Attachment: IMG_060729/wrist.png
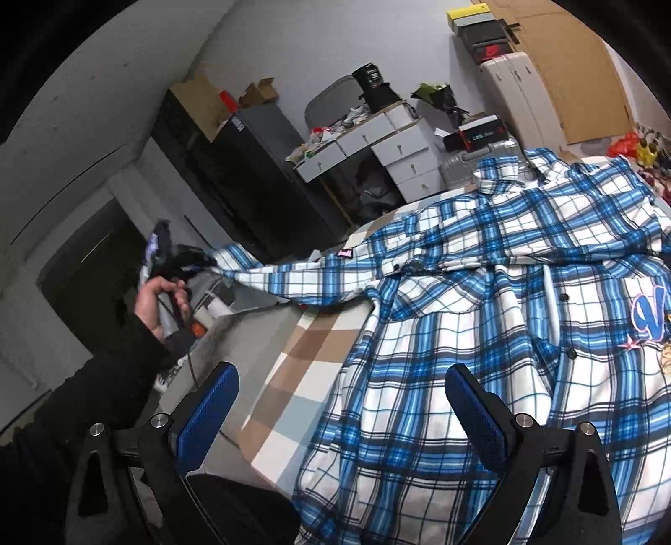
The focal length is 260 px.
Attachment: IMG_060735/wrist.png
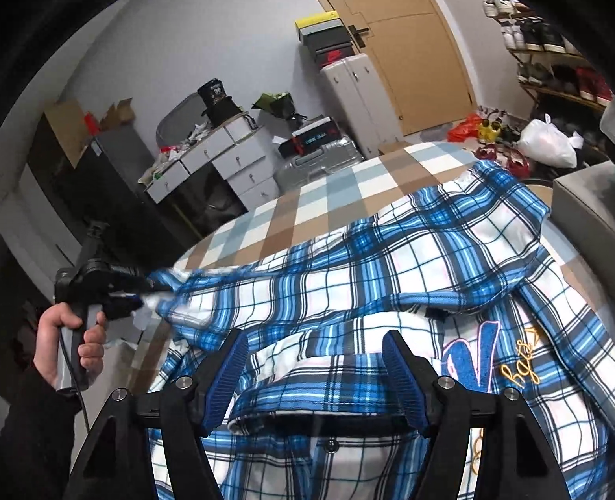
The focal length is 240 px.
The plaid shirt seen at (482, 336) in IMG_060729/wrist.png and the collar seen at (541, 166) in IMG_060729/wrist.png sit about 35 cm from each other.
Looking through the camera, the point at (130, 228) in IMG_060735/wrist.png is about 165 cm away.
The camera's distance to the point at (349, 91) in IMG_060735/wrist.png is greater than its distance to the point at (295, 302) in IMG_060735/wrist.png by 84 cm.
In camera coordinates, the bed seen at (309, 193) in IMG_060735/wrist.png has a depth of 50 cm.
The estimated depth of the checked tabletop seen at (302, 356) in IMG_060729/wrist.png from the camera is 38 cm.
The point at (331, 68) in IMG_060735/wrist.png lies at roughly 102 cm from the camera.
